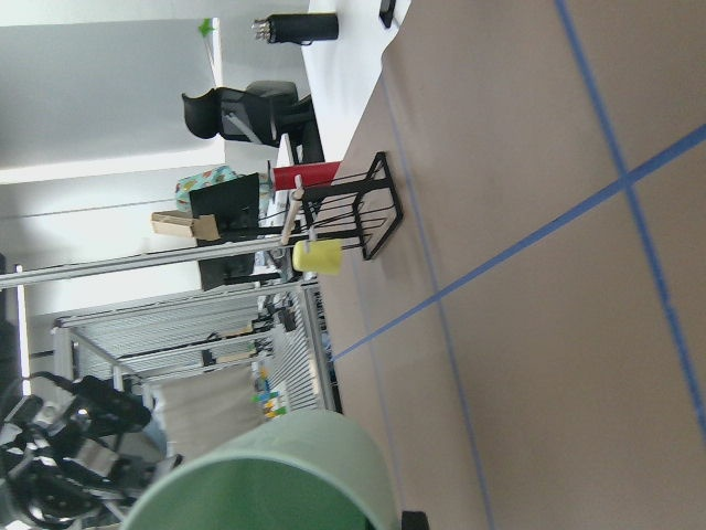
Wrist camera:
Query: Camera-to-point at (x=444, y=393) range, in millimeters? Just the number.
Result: 836
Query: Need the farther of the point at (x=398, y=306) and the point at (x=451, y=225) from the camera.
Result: point at (x=398, y=306)
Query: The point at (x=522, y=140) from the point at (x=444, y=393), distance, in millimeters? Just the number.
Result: 454
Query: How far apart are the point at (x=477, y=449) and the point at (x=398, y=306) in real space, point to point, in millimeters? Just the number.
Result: 305
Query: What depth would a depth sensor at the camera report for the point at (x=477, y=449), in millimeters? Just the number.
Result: 749
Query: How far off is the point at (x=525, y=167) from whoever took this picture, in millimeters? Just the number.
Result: 543
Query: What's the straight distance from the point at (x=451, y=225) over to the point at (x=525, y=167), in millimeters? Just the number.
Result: 191
